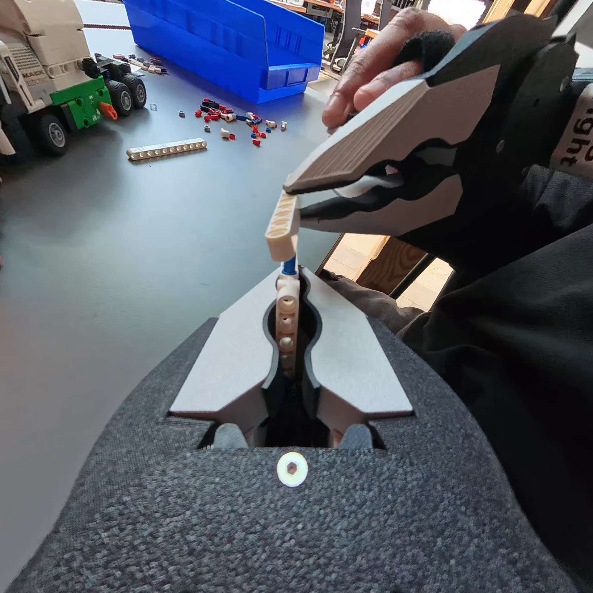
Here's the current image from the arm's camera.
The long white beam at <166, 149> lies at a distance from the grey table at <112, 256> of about 154 millimetres.
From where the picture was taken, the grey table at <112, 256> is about 173 millimetres away.
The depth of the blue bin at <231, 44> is 374 millimetres.
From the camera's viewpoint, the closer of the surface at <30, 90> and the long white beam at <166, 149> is the surface at <30, 90>.
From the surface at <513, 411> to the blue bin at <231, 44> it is 555 millimetres.
